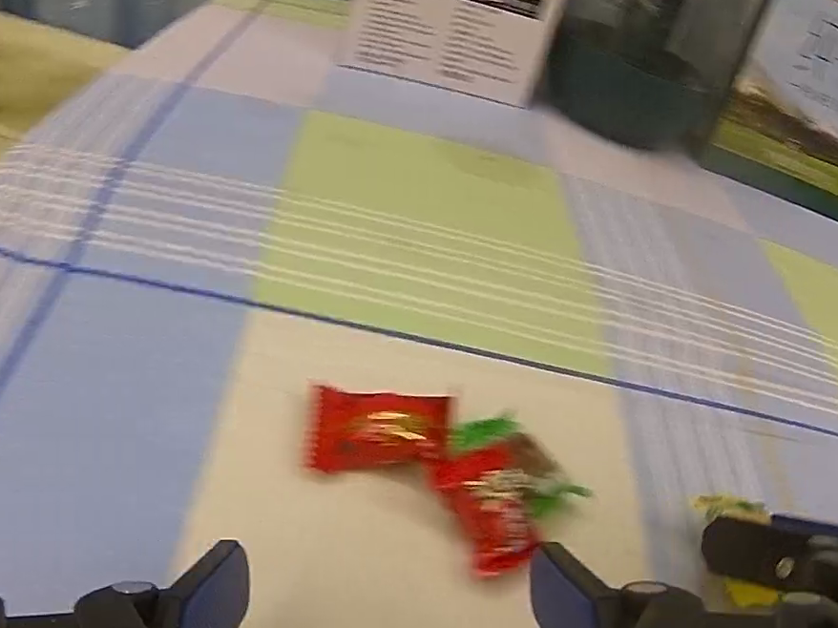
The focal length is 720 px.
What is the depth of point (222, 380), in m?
0.240
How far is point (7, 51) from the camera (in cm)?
83.1
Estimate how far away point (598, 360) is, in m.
0.296
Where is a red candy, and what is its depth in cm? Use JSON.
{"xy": [355, 429], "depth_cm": 22.3}
